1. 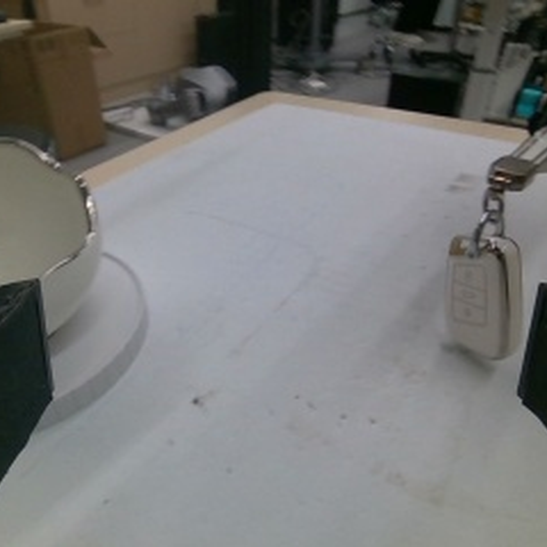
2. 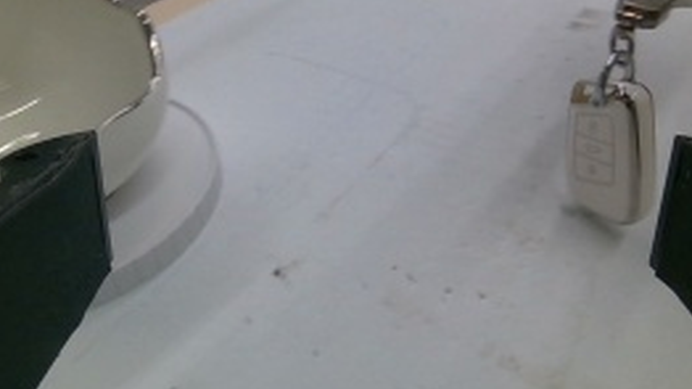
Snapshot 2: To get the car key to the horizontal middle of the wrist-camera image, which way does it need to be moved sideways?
left
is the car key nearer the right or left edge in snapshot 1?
right
